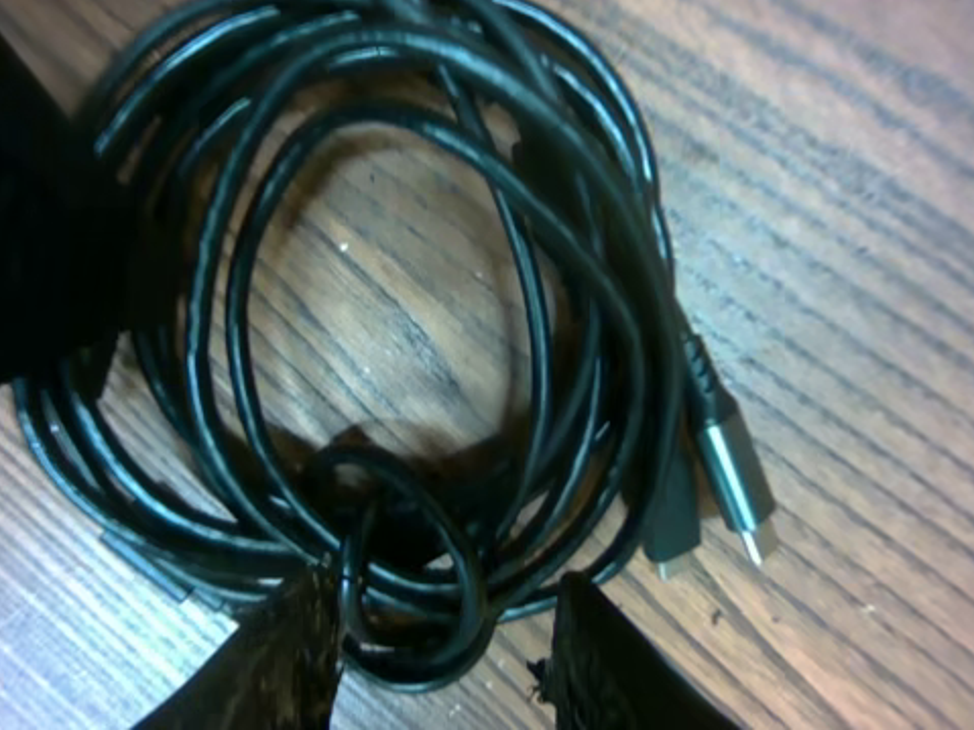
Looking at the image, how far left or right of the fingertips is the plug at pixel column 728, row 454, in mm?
52 mm to the right
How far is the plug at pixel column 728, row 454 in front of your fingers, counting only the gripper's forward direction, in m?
0.033 m
